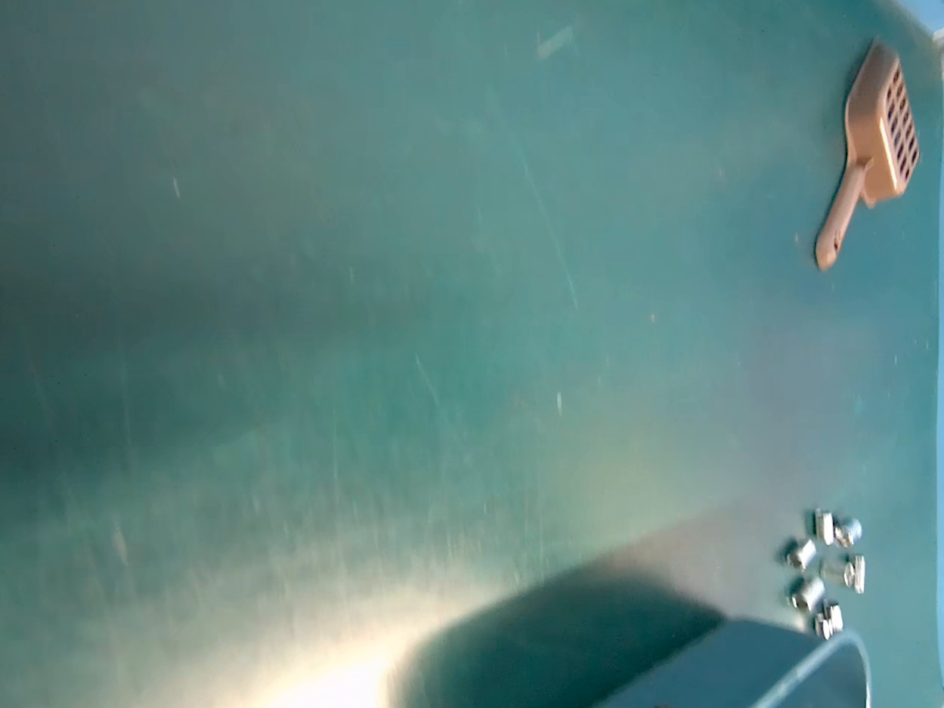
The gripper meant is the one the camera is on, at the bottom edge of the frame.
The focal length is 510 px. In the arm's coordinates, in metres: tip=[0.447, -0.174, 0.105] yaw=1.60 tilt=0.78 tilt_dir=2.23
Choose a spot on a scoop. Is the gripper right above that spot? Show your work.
Scoop: at (885, 131)
Spot straight below the gripper: (357, 572)
Error right in the picture ≈ 0.382 m
Error up in the picture ≈ 0.229 m
Picture right, in the arm's axes = (cos(yaw), sin(yaw)) = (cos(1.60), sin(1.60)) = (-0.029, 1.000)
Picture up, in the arm's axes = (-sin(yaw), cos(yaw)) = (-1.000, -0.029)
Move = error right * picture right + error up * picture up = 0.382 * (-0.029, 1.000) + 0.229 * (-1.000, -0.029) = (-0.240, 0.375) m
Goal = tip + move = (0.447, -0.174) + (-0.240, 0.375) = (0.207, 0.201) m
Distance to move = sqrt((-0.240)^2 + 0.375^2) = 0.445 m
Lined up (within 0.02 m)? 0.445 >= 0.02, so no
